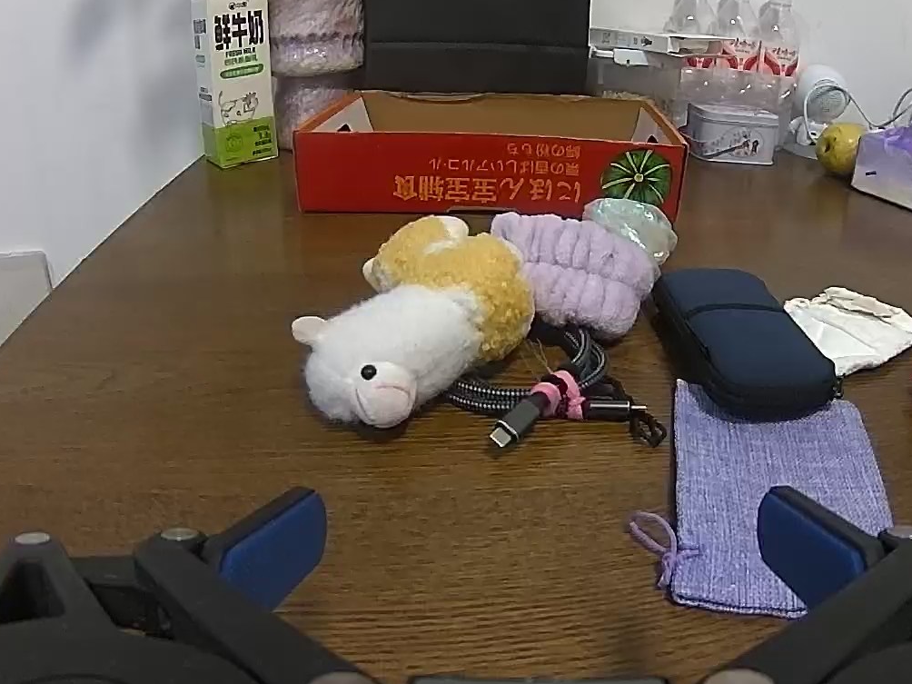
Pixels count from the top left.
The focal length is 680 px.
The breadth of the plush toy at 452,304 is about 11.6 cm.
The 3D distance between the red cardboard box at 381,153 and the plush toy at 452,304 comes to 27.6 cm.
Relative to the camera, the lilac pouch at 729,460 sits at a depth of 28.9 cm.
